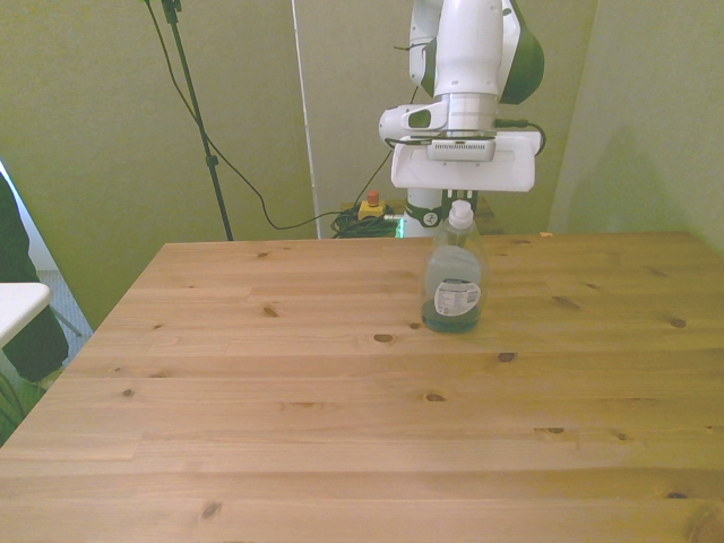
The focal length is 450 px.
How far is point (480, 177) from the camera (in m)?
0.613
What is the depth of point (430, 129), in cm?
60.0
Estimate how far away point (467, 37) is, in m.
0.551
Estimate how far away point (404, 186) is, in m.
0.647
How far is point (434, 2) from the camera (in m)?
0.769
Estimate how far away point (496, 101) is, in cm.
58.3
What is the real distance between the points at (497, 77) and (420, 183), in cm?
16.8
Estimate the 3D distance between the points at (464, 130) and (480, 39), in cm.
10.9
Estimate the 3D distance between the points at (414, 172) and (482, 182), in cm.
9.6
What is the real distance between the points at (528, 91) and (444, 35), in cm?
16.9
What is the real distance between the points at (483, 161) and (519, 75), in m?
0.147
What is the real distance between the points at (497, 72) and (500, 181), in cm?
13.9
